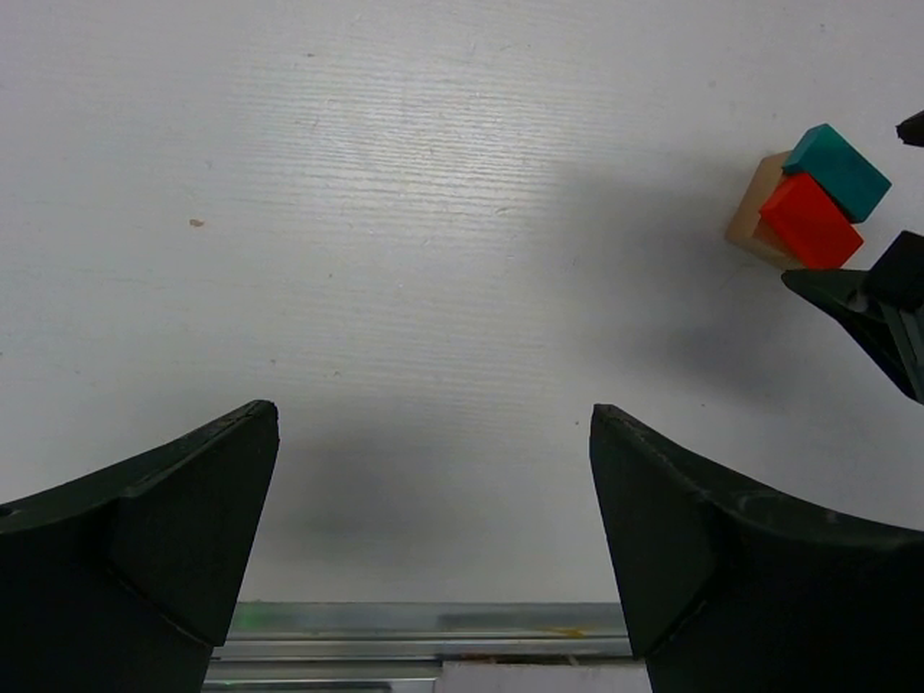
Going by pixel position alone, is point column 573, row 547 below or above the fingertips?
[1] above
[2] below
2
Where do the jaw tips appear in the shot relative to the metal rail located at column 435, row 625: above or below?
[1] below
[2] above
2
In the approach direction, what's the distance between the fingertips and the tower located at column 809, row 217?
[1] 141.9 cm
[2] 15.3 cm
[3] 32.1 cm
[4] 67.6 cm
2
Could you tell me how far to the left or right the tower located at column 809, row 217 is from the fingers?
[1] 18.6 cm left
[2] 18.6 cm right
2
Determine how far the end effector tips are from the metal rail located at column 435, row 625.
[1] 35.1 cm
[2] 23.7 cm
2
